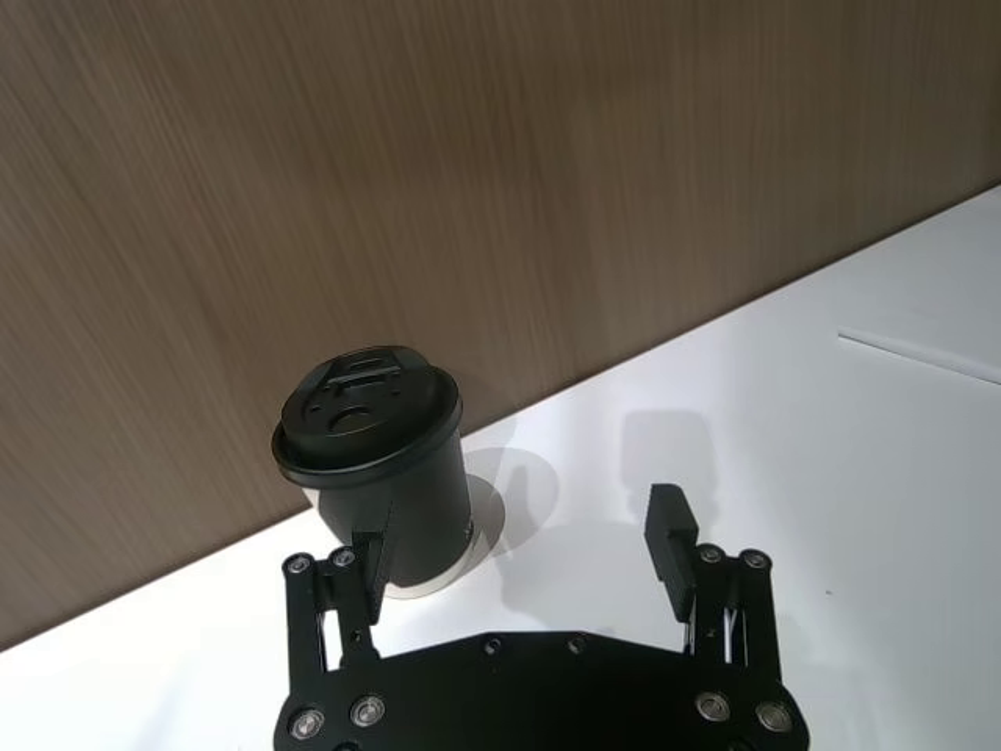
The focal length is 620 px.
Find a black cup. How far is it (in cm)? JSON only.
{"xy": [366, 434], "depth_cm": 25.6}
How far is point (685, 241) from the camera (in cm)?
45.3
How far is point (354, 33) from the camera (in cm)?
30.4
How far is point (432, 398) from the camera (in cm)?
27.3
